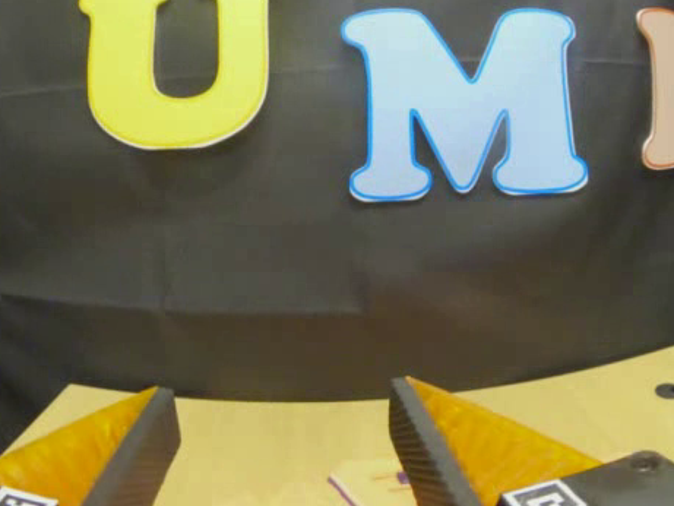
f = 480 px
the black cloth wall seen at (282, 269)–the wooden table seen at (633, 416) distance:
664 millimeters
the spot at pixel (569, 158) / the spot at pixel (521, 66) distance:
196 millimeters
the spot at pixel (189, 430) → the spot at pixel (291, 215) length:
430 millimeters
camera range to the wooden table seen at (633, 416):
621 millimeters
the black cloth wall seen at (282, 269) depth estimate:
749 millimeters
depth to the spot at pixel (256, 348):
761 millimeters
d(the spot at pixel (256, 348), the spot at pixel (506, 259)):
438 millimeters
